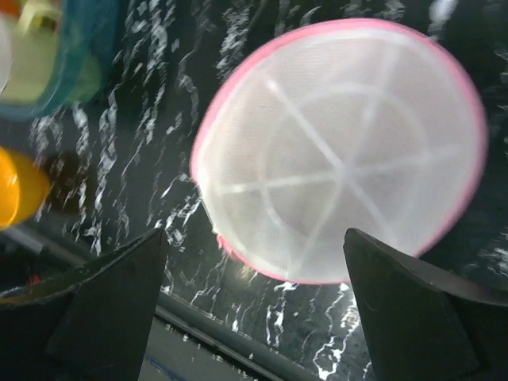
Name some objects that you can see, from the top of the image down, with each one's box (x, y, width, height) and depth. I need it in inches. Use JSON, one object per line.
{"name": "teal plastic basket", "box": [0, 0, 120, 121], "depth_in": 12.5}
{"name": "yellow cup", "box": [0, 148, 50, 81], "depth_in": 16.3}

